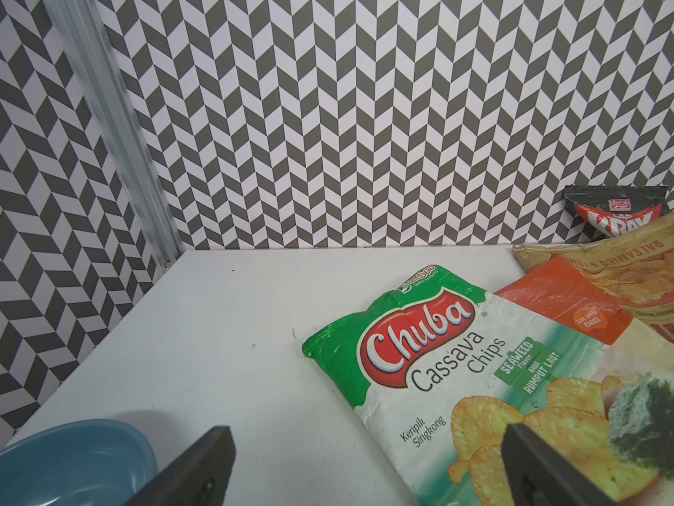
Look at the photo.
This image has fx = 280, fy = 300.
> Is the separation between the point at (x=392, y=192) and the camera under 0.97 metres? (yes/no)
Yes.
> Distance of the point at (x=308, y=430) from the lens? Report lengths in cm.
About 23.2 centimetres from the camera.
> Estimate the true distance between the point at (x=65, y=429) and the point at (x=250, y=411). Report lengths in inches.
roughly 5.2 inches
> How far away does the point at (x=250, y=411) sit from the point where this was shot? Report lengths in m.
Depth: 0.248 metres.
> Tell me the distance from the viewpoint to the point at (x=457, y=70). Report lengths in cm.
Looks like 39.1 centimetres.
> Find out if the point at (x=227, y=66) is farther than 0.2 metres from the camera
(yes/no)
Yes.
